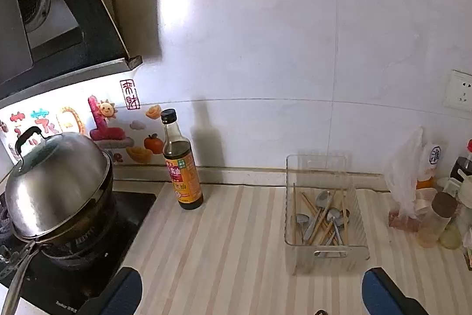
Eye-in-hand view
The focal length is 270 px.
What's the actual width across the soy sauce bottle at (181, 167) (metres)? Just the number.
Answer:
0.062
Let me know the depth of the soy sauce bottle at (181, 167). Give it in metres. Just the number.
Answer:
0.547
What depth does the camera see the lidded wok at (58, 191) at (metres)? Just the number.
Answer:
0.410
